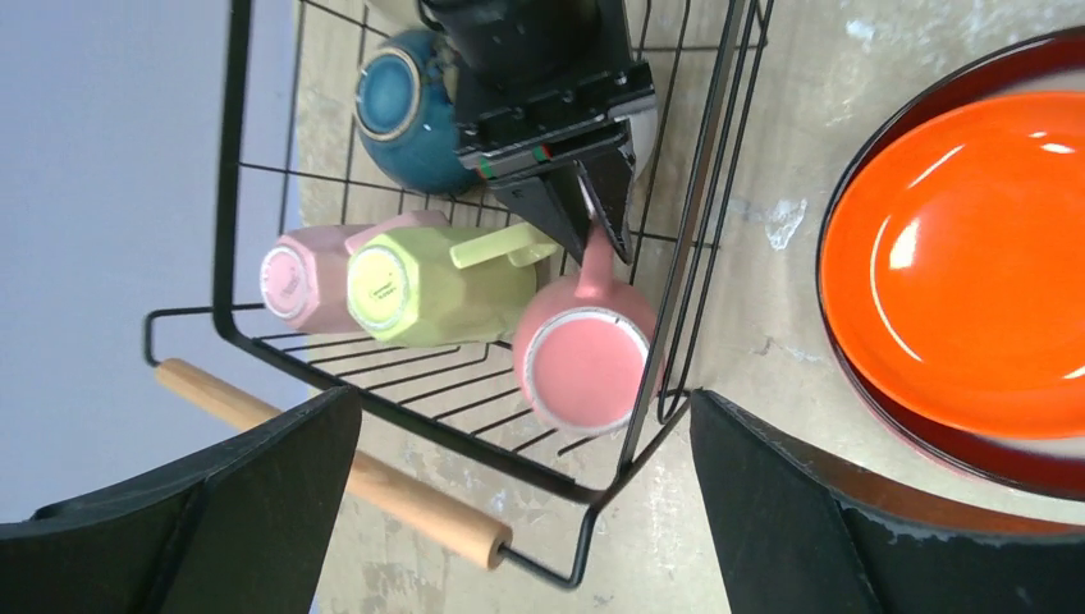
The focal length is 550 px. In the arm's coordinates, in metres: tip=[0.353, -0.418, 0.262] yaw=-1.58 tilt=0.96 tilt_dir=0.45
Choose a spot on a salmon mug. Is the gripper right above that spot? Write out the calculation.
Salmon mug: at (581, 342)
Where the gripper would land: (650, 366)
Offset right in the picture ≈ -0.036 m
Offset up in the picture ≈ 0.008 m
Picture right, in the arm's axes = (cos(yaw), sin(yaw)) = (cos(-1.58), sin(-1.58)) = (-0.009, -1.000)
Picture up, in the arm's axes = (-sin(yaw), cos(yaw)) = (1.000, -0.009)
Move = offset right × picture right + offset up × picture up = -0.036 × (-0.009, -1.000) + 0.008 × (1.000, -0.009) = (0.008, 0.036) m
Target = tip + move = (0.353, -0.418) + (0.008, 0.036) = (0.361, -0.382) m
Distance to move = √(0.008² + 0.036²) = 0.037 m
Lined up (within 0.02 m)? 0.037 ≥ 0.02, so no
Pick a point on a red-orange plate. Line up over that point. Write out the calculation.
Red-orange plate: at (955, 243)
Where the gripper would land: (650, 366)
Offset right in the picture ≈ 0.110 m
Offset up in the picture ≈ 0.056 m
Picture right, in the arm's axes = (cos(yaw), sin(yaw)) = (cos(-1.58), sin(-1.58)) = (-0.009, -1.000)
Picture up, in the arm's axes = (-sin(yaw), cos(yaw)) = (1.000, -0.009)
Move = offset right × picture right + offset up × picture up = 0.110 × (-0.009, -1.000) + 0.056 × (1.000, -0.009) = (0.055, -0.111) m
Target = tip + move = (0.353, -0.418) + (0.055, -0.111) = (0.408, -0.529) m
Distance to move = √(0.055² + (-0.111)²) = 0.124 m
Lined up before the move (within 0.02 m)? 0.124 ≥ 0.02, so no
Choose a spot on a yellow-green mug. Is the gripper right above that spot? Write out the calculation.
Yellow-green mug: at (442, 284)
Where the gripper would land: (650, 366)
Offset right in the picture ≈ -0.134 m
Offset up in the picture ≈ 0.035 m
Picture right, in the arm's axes = (cos(yaw), sin(yaw)) = (cos(-1.58), sin(-1.58)) = (-0.009, -1.000)
Picture up, in the arm's axes = (-sin(yaw), cos(yaw)) = (1.000, -0.009)
Move = offset right × picture right + offset up × picture up = -0.134 × (-0.009, -1.000) + 0.035 × (1.000, -0.009) = (0.036, 0.134) m
Target = tip + move = (0.353, -0.418) + (0.036, 0.134) = (0.389, -0.284) m
Distance to move = √(0.036² + 0.134²) = 0.139 m
Lined up (within 0.02 m)? 0.139 ≥ 0.02, so no
